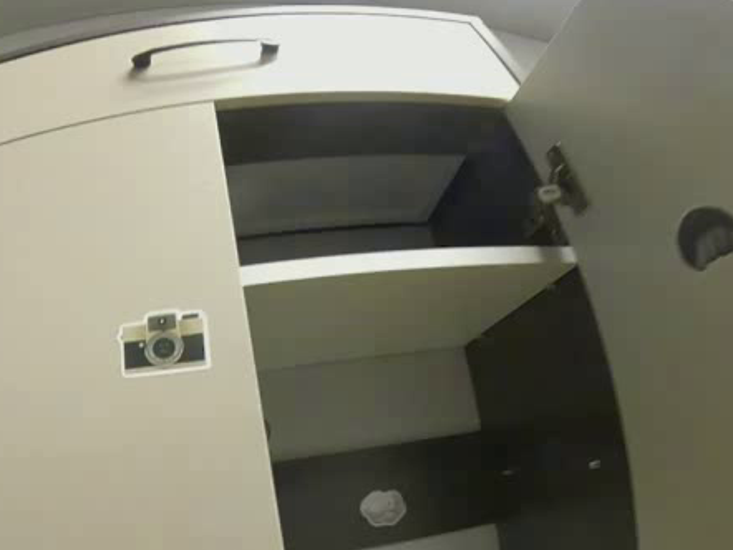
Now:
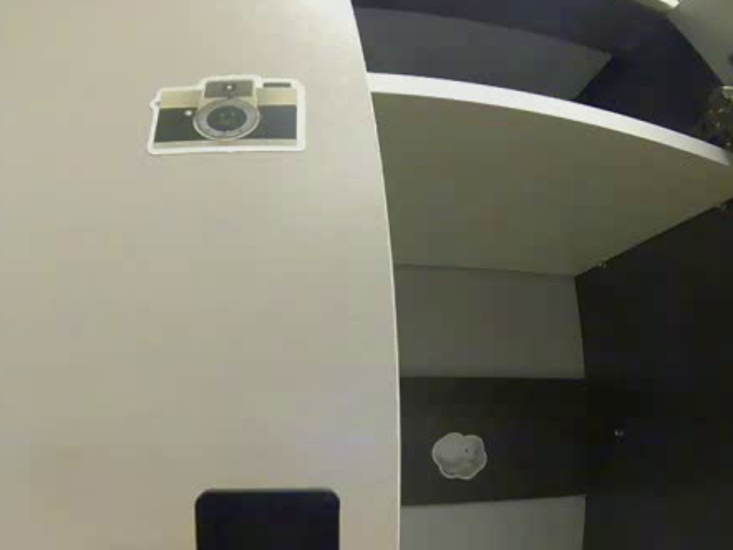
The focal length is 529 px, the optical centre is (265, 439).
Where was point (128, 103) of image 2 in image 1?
[101, 331]
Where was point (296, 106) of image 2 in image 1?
[203, 333]
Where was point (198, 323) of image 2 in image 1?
[165, 476]
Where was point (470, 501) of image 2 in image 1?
[400, 540]
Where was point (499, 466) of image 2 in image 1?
[417, 511]
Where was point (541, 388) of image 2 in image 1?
[443, 443]
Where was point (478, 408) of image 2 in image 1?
[392, 467]
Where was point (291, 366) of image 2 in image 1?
[216, 494]
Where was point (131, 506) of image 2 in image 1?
out of view
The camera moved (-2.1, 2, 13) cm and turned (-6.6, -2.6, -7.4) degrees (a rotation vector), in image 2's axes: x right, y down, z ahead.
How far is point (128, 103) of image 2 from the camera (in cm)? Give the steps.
Same point in image 1: (101, 331)
Lens distortion: too large to triangulate
Depth ~ 13.8 cm
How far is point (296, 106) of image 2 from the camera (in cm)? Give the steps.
Same point in image 1: (203, 333)
Lens distortion: too large to triangulate
Depth ~ 13.6 cm
